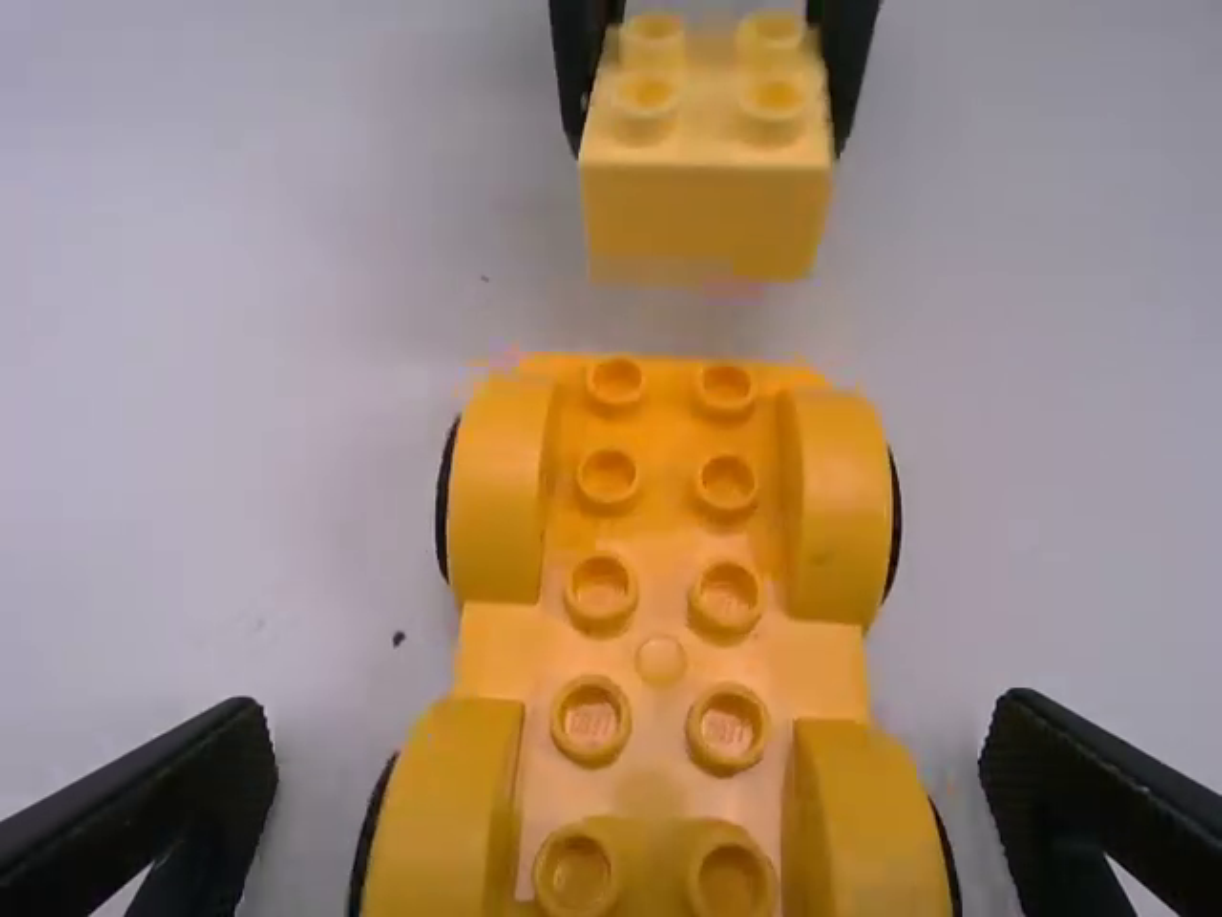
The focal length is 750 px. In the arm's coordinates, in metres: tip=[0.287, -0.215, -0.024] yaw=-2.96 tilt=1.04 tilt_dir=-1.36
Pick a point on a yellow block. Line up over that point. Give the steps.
Yellow block: at (707, 142)
Going straight down, the gripper lands at: (631, 736)
Gap right in the image ≈ 0.013 m
Gap up in the image ≈ 0.066 m
Image right, in the arm's axes = (cos(yaw), sin(yaw)) = (cos(-2.96), sin(-2.96)) = (-0.984, -0.181)
Image up, in the arm's axes = (-sin(yaw), cos(yaw)) = (0.181, -0.984)
Move = gap right · image right + gap up · image up = 0.013 · (-0.984, -0.181) + 0.066 · (0.181, -0.984) = (-0.001, -0.067) m
New position = tip + move = (0.287, -0.215) + (-0.001, -0.067) = (0.286, -0.282) m
Length of the move = √((-0.001)² + (-0.067)²) = 0.067 m
Already lined up (within 0.02 m)? 0.067 ≥ 0.02, so no
